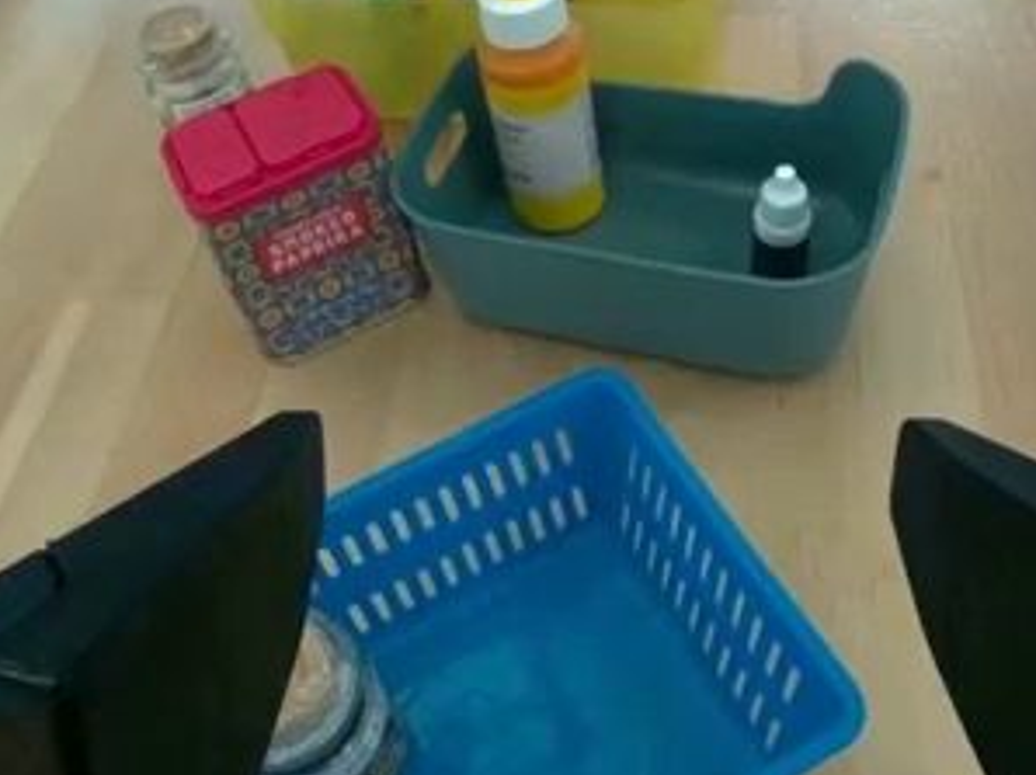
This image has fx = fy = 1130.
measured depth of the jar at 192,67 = 44 cm
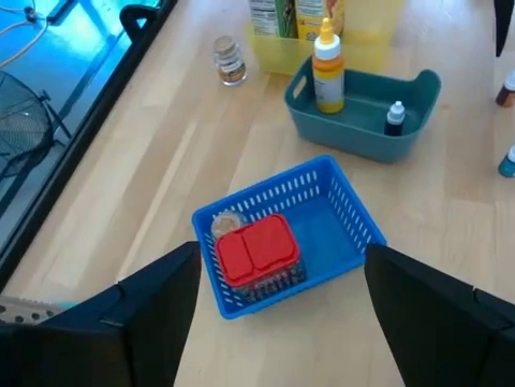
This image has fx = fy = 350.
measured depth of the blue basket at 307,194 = 38 cm
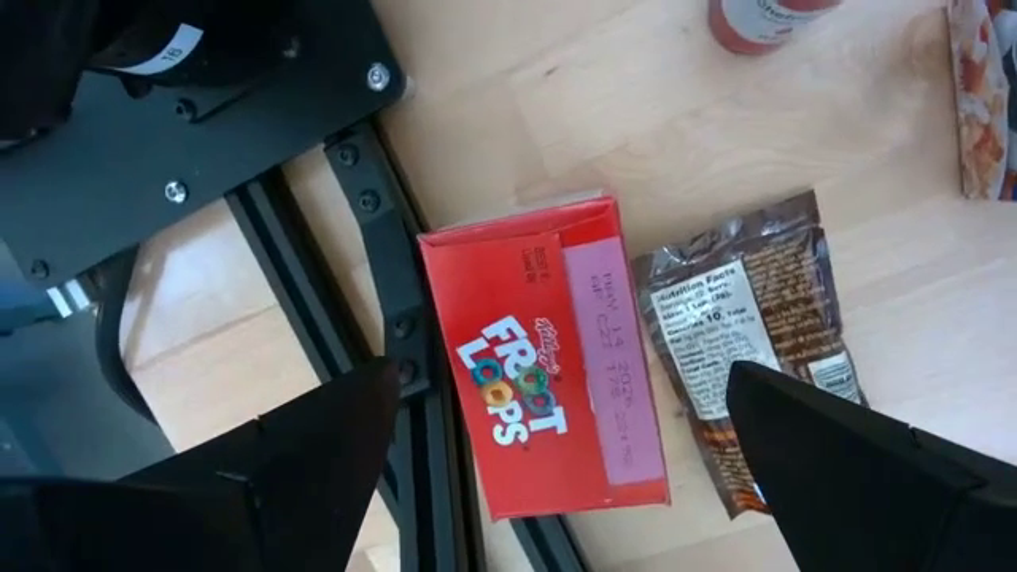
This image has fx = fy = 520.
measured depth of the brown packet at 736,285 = 22 cm
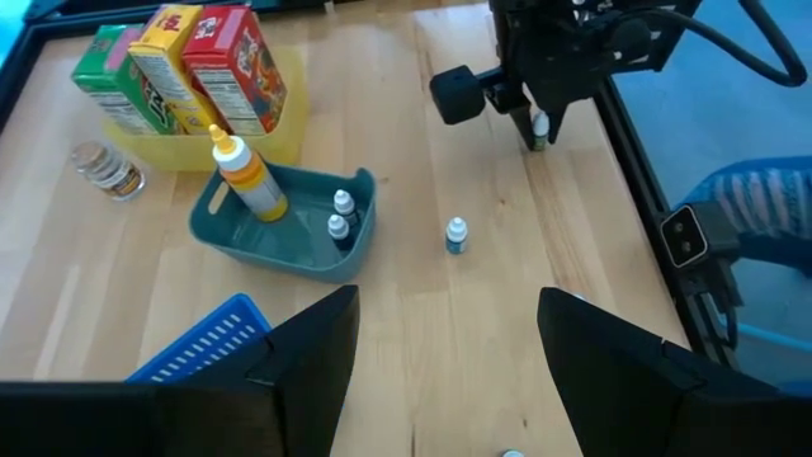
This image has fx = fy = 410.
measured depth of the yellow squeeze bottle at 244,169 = 35 cm
